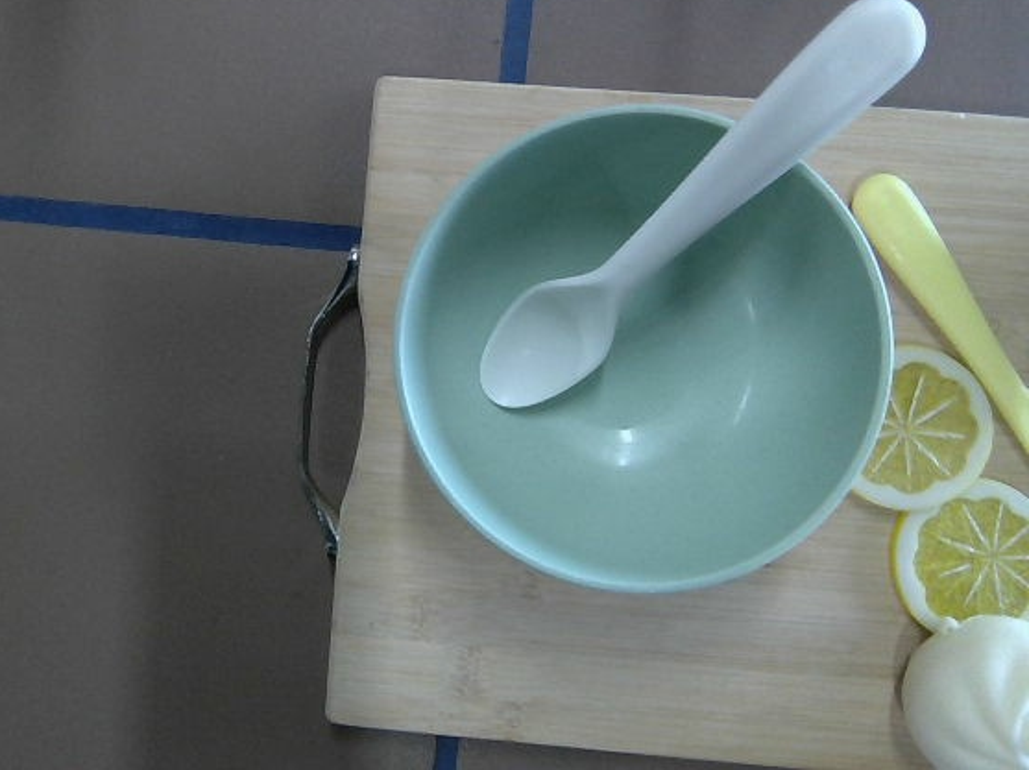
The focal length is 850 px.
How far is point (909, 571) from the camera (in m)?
0.306
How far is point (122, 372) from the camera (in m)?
0.333
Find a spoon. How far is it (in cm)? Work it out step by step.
Pixel: (715, 189)
Edges: (488, 398), (907, 2)
Apparent span = √((907 − 488)² + (398 − 2)²) = 577 px
Actual span ≈ 16.1 cm
Distance from the camera = focal length × actual span / apparent span = 850 × 16.1 / 577 = 23.7 cm
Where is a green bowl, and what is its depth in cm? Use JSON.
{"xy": [645, 348], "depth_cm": 28.8}
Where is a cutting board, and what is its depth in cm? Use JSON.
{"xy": [588, 660], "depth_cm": 31.1}
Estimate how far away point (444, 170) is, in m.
0.311
